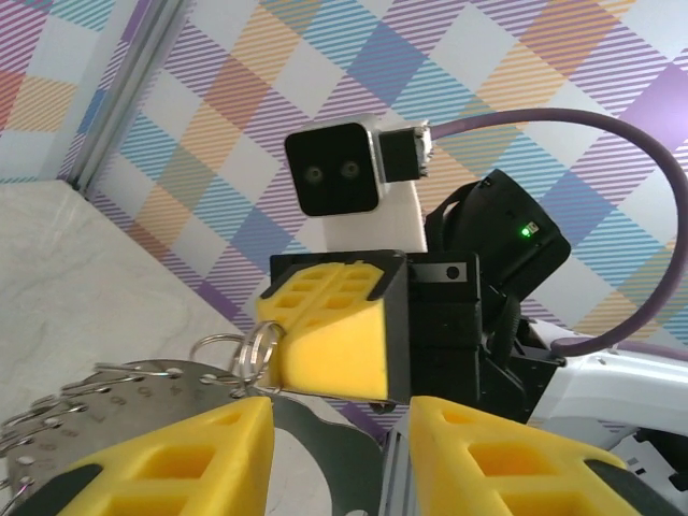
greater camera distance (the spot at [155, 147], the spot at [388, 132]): the spot at [155, 147]
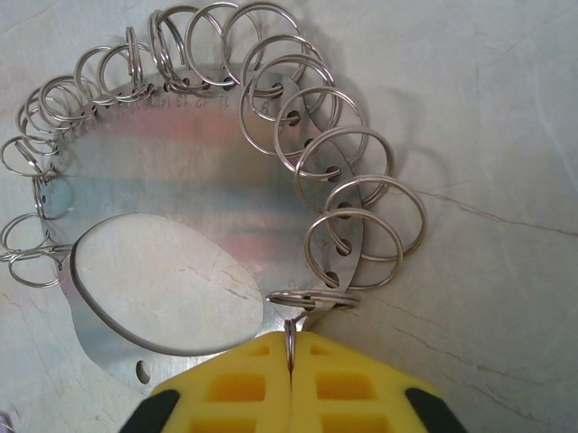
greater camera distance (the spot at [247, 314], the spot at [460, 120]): the spot at [247, 314]
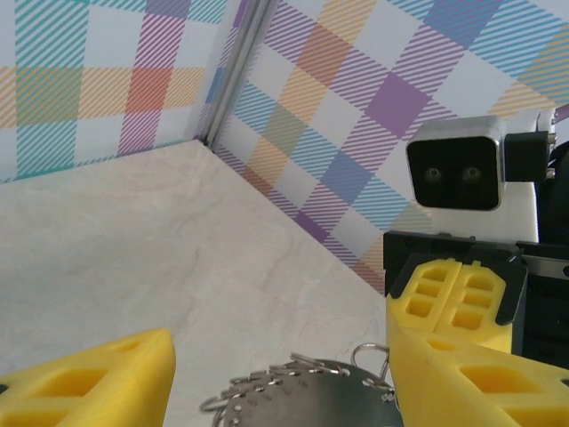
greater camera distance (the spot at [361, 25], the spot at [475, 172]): the spot at [361, 25]
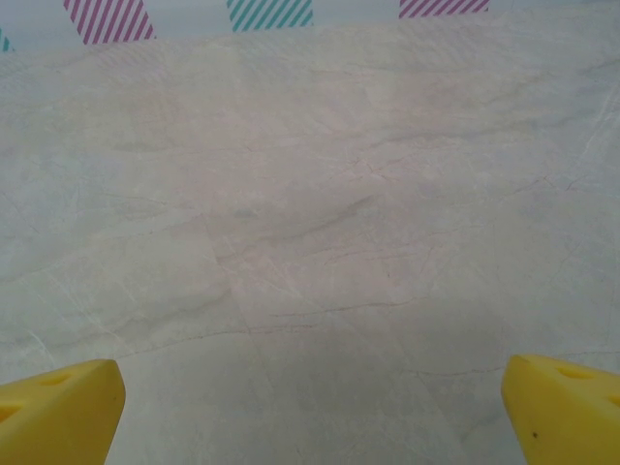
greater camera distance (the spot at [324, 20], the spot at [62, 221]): the spot at [324, 20]
